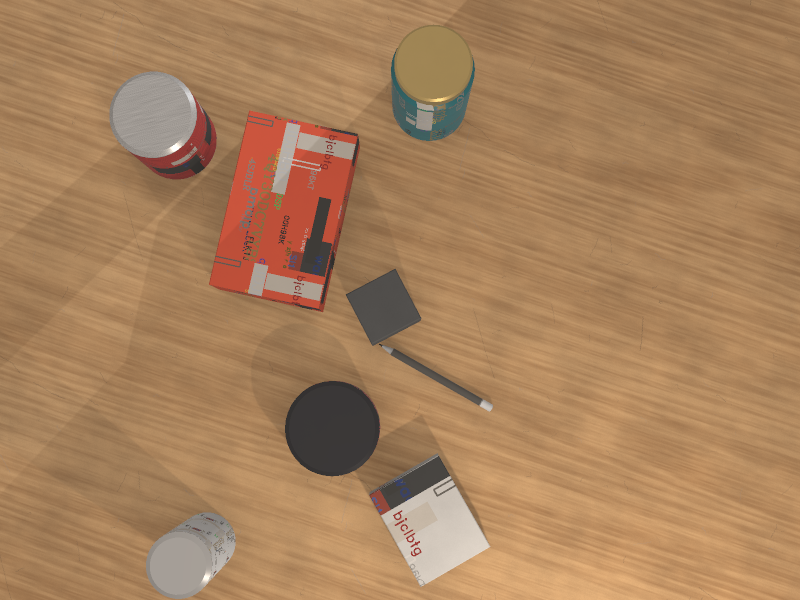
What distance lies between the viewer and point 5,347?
1.017m

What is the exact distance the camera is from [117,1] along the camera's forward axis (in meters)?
1.041

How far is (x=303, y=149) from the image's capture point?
972 mm

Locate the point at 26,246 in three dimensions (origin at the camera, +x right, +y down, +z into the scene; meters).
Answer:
(-0.349, -0.050, 1.024)

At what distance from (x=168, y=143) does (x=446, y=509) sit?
0.401m

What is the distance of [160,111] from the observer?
3.023 ft

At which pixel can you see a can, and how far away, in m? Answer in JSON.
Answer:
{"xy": [190, 555], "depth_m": 0.872}

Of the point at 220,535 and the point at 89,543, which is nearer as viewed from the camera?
the point at 220,535

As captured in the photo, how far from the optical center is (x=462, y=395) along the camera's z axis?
1009 millimetres

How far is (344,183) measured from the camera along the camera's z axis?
0.970 metres

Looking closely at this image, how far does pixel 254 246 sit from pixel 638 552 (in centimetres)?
44.7

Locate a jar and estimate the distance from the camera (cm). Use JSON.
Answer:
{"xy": [431, 82], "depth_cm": 89.0}

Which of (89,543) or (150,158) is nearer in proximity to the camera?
(150,158)

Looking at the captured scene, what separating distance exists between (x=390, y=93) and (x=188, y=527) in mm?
437

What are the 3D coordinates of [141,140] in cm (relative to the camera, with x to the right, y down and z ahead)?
(-21.7, -13.4, 92.0)

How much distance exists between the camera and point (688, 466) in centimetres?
101.0

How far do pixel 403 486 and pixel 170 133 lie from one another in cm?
36.9

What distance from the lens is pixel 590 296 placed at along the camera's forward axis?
3.349ft
